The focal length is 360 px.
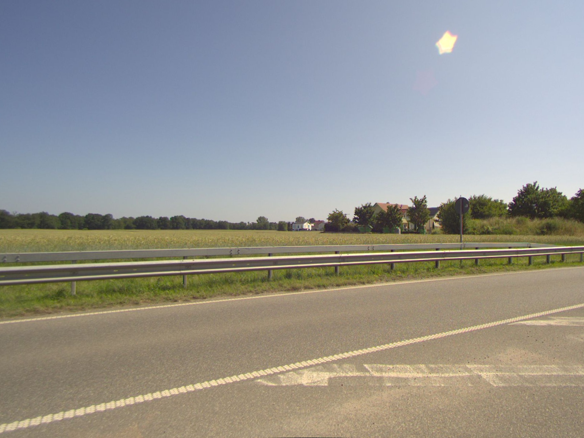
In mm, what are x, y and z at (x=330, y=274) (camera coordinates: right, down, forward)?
(982, 1376, 9189)

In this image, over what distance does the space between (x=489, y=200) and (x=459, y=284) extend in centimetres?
7662

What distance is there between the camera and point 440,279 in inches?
370

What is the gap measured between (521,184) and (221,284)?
7649cm

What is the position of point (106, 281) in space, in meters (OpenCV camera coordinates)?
(-3.85, 1.26, 7.66)

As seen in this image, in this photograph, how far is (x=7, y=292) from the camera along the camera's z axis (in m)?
7.11

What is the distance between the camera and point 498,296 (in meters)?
7.01

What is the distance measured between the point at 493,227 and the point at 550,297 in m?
60.0

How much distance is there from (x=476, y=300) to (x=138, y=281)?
22.8 feet

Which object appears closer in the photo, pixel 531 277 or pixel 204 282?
pixel 204 282

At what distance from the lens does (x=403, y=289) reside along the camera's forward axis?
767cm

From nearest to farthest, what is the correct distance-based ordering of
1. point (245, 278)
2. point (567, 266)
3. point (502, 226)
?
point (245, 278) → point (567, 266) → point (502, 226)

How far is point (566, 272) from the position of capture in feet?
34.5

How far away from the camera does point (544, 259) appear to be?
14.5 metres

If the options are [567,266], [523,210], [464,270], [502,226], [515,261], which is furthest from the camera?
[523,210]

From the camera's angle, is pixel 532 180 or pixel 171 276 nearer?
pixel 171 276

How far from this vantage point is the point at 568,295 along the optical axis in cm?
711

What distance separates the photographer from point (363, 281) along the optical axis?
8.90 metres

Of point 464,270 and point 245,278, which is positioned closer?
point 245,278

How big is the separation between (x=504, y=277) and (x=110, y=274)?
9.61 meters

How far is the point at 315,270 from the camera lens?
9.68m

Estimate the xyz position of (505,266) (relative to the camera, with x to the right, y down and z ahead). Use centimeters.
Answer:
(725, 155, 1183)

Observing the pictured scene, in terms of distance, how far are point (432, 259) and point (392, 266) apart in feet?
7.18
